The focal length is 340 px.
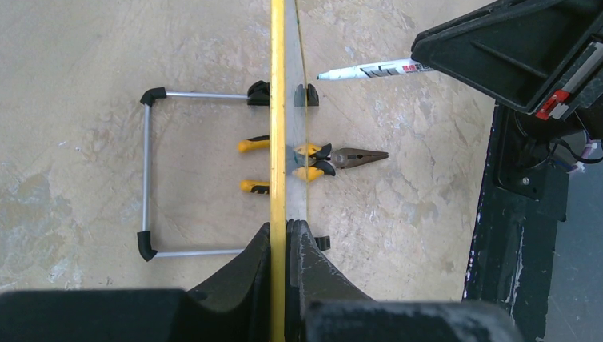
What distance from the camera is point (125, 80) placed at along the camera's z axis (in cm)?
32.5

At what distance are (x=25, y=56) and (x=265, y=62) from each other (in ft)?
0.712

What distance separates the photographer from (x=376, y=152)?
37.1cm

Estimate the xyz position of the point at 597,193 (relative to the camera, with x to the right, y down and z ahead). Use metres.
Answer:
(0.394, 0.030, 0.447)

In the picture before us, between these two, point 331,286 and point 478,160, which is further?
point 478,160

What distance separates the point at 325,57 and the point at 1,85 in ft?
1.000

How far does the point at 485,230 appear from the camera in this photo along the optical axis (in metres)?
0.398

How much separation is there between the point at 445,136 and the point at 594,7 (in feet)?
0.777

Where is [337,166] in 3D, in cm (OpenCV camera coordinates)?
(3.8, -0.5, 35.7)

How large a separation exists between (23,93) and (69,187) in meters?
0.093

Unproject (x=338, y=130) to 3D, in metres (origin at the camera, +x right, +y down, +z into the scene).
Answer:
(0.041, -0.044, 0.373)

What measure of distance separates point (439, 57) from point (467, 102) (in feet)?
0.788

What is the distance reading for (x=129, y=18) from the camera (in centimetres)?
33.7

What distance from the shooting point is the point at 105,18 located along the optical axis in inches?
13.04

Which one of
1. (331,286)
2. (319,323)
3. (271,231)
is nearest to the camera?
(319,323)

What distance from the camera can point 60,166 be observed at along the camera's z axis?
0.300 meters

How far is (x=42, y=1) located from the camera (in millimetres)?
320

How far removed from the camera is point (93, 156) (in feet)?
1.010

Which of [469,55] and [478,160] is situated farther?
[478,160]

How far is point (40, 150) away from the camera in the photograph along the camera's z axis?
0.298 meters

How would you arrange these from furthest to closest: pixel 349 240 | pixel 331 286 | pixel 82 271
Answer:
pixel 349 240 > pixel 82 271 > pixel 331 286

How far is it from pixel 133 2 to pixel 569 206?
55.9cm

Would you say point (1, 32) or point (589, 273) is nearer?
point (1, 32)
